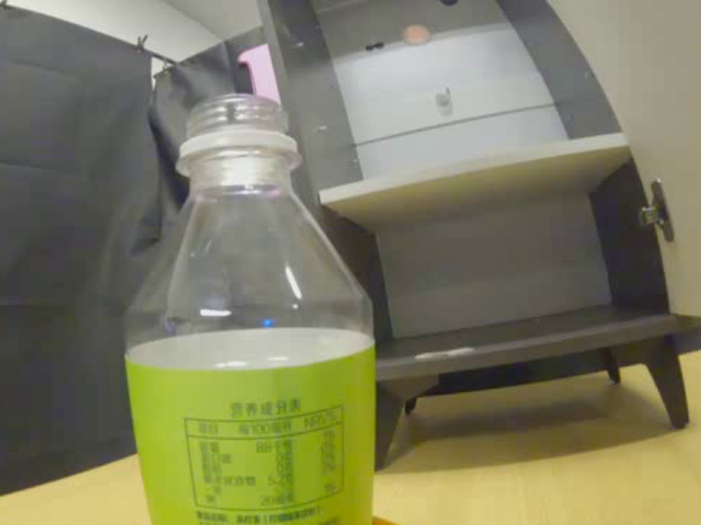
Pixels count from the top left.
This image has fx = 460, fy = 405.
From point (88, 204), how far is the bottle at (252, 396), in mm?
1194mm
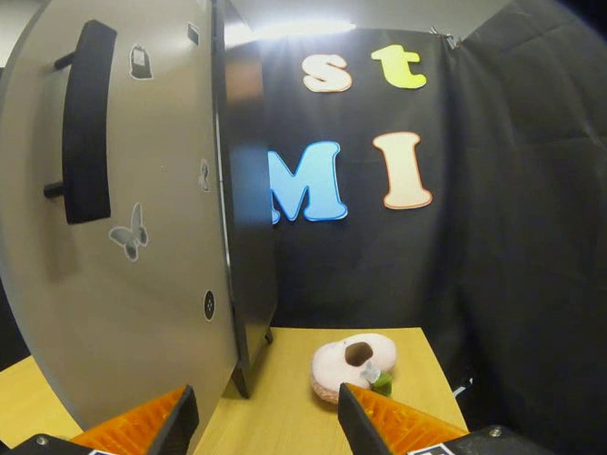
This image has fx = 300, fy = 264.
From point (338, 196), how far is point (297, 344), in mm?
522mm
